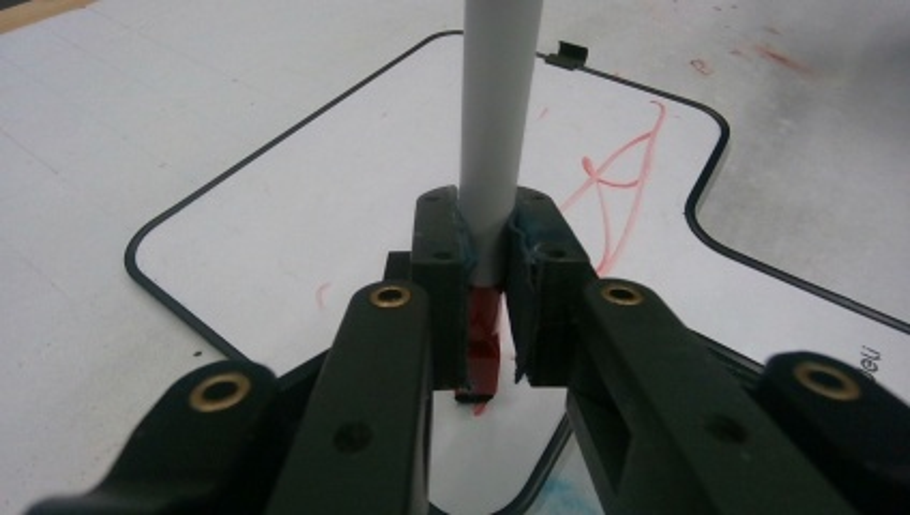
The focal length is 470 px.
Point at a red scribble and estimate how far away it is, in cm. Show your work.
Pixel: (647, 138)
Endpoints: (581, 167), (642, 194)
Size in the image = sqrt((642 - 581)**2 + (194 - 167)**2) = 67 px
True size ~ 2.6 cm
Depth = focal length * true size / size in the image = 470 * 2.6 / 67 = 18.2 cm
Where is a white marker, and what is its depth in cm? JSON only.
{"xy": [490, 91], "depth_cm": 8.4}
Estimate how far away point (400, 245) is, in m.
0.16
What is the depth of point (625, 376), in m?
0.06
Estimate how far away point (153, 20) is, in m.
0.28
